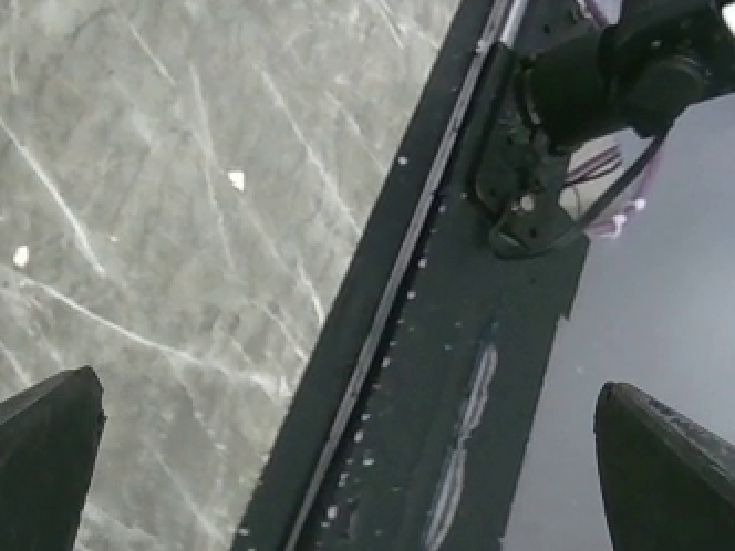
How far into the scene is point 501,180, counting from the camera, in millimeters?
Roughly 509 millimeters.
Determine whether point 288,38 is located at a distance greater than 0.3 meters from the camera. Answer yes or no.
yes
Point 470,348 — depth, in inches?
18.8 inches, roughly.
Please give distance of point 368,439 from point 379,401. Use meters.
It's about 0.020 meters.
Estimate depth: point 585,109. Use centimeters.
Around 50.9 centimeters.
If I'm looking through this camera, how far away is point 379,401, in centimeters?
It's about 42.7 centimeters away.
